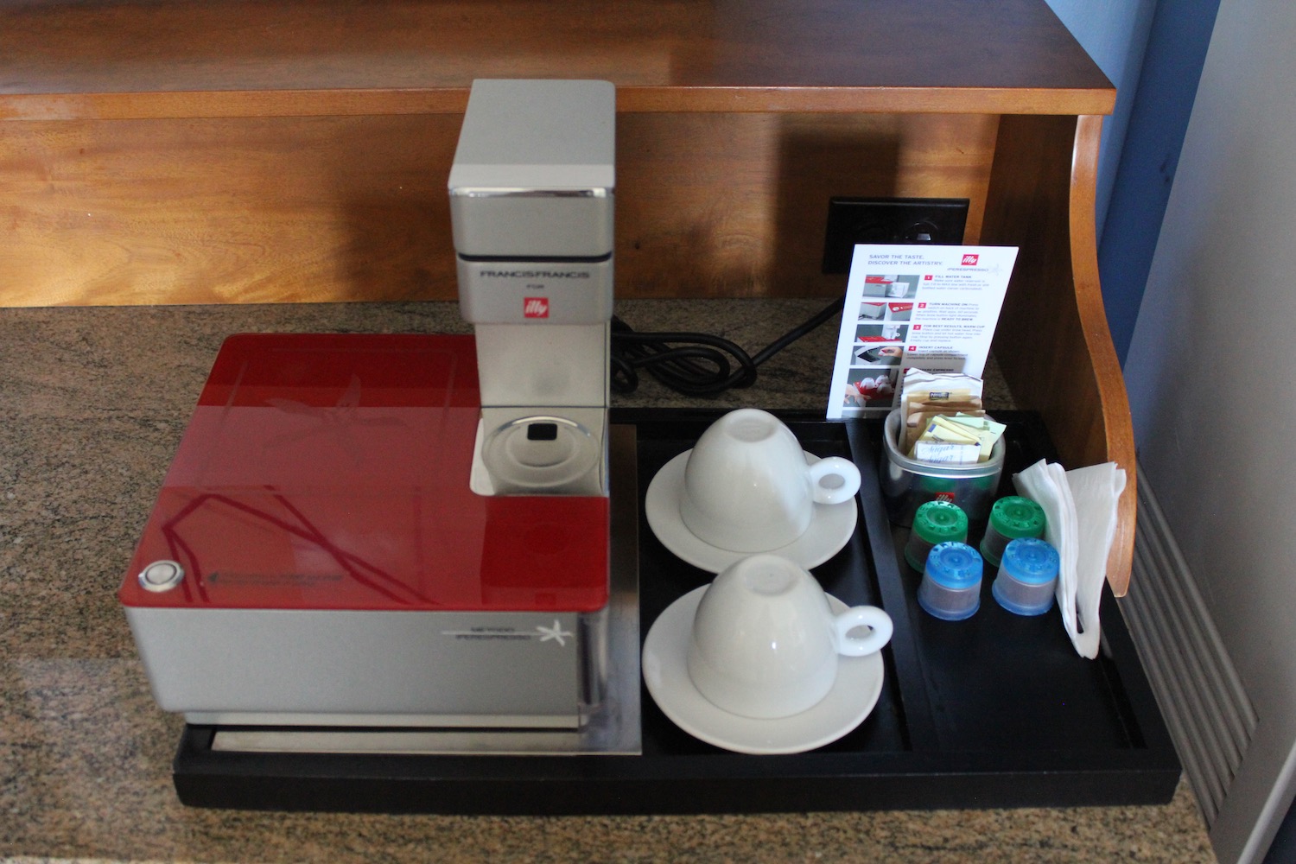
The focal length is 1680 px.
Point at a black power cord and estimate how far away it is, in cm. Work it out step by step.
Position in the image: (695, 357)
Endpoints: (612, 367), (840, 313)
Span in pixels = sqrt((840 - 612)**2 + (367 - 313)**2) = 234 px
Actual span ~ 15.5 cm
Depth = focal length * actual span / span in pixels = 1680 * 15.5 / 234 = 111.3 cm
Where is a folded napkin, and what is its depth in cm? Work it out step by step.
Position in the image: (1078, 537)
Endpoints: (1070, 470), (1089, 657)
Span in pixels = sqrt((1089 - 1070)**2 + (657 - 470)**2) = 188 px
Actual span ~ 10.1 cm
Depth = focal length * actual span / span in pixels = 1680 * 10.1 / 188 = 90.3 cm
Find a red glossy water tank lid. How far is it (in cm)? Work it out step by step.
Position in the image: (355, 490)
Endpoints: (173, 462), (604, 529)
Span in pixels = sqrt((604 - 173)**2 + (529 - 462)**2) = 436 px
Actual span ~ 21.3 cm
Depth = focal length * actual span / span in pixels = 1680 * 21.3 / 436 = 82.1 cm
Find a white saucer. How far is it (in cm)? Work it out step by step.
Position in the image: (741, 728)
Endpoints: (643, 669), (863, 718)
Span in pixels = sqrt((863 - 643)**2 + (718 - 669)**2) = 225 px
Actual span ~ 11.3 cm
Depth = focal length * actual span / span in pixels = 1680 * 11.3 / 225 = 84.4 cm
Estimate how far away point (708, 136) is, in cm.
112.5
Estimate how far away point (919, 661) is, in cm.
87.0
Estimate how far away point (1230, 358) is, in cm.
108.3
